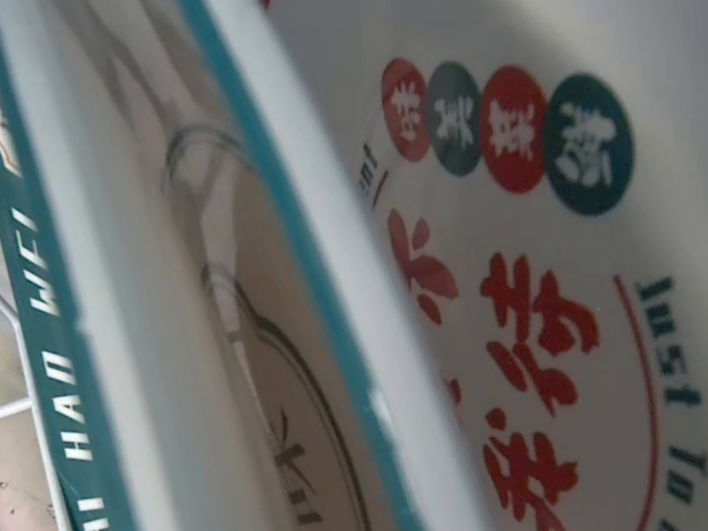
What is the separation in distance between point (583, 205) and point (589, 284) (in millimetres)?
11

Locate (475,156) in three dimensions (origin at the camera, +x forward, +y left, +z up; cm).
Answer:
(11.4, -1.9, 1.5)

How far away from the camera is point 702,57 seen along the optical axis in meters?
0.08

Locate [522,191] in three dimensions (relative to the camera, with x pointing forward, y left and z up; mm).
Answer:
(109, -26, 9)

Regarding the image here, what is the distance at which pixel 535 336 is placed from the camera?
0.371ft

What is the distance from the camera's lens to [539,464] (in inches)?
4.63

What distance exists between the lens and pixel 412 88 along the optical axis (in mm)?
120

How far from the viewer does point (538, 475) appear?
11.8 centimetres

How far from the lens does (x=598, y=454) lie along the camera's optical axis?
0.351ft

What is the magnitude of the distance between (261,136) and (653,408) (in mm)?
70

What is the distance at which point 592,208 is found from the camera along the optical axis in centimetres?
9.9

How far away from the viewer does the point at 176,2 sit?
0.228 ft

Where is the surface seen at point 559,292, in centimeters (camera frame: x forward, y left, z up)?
(10.8, -3.2, -0.5)

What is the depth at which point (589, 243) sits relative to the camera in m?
0.10
